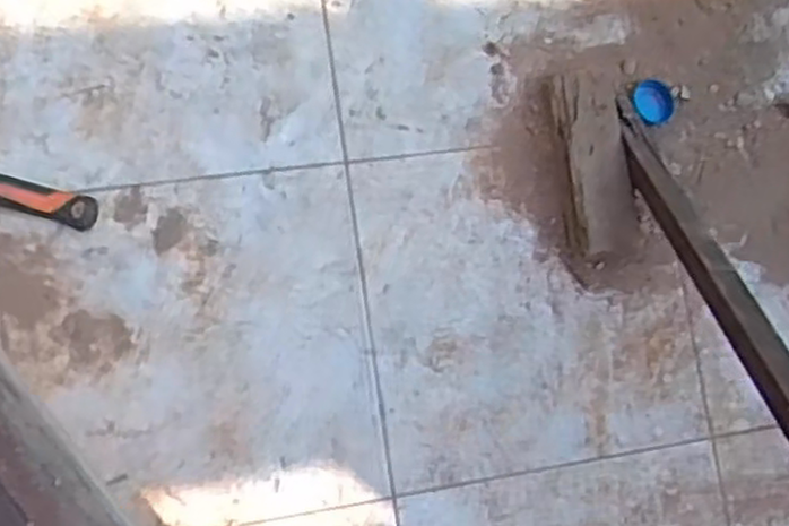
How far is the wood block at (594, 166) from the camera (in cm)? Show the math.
Endpoints: (579, 71), (605, 257)
Real span ≈ 22.3 cm
Span in the image = √((605 − 579)² + (257 − 71)²) = 188 px
Focal length ≈ 840 px
Distance from the camera = focal length × real span ÷ span in the image = 840 × 22.3 ÷ 188 = 99.6 cm
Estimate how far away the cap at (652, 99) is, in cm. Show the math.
Endpoints: (652, 79), (652, 126)
Real span ≈ 5.8 cm
Span in the image = 126 − 79 = 47 px
Distance from the camera = focal length × real span ÷ span in the image = 840 × 5.8 ÷ 47 = 103.7 cm
